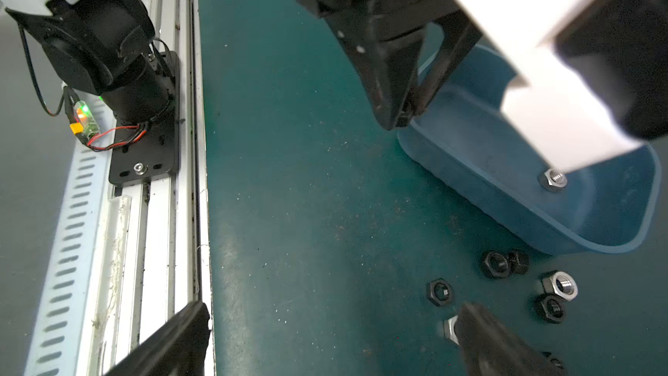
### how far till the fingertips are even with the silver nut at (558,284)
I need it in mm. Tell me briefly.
Roughly 126 mm.

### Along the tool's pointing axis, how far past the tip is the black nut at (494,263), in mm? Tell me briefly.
139 mm forward.

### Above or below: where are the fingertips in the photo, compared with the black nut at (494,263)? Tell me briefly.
In the photo, the fingertips are below the black nut at (494,263).

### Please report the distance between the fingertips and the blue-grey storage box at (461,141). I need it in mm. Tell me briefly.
approx 319 mm

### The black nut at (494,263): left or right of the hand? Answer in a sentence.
Pretty sure it's right.

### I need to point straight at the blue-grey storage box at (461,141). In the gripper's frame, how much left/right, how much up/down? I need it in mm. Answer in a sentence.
Move the gripper 175 mm right and 34 mm down.

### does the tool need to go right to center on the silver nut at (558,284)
yep

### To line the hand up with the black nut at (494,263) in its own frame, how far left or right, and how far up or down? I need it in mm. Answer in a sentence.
The in-plane displacement from the gripper axis to the black nut at (494,263) amounts to 171 mm right and 112 mm down.

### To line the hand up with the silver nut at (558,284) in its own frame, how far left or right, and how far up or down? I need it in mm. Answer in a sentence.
Aligning the claw with the silver nut at (558,284) in gripper coordinates takes 232 mm right and 126 mm down.

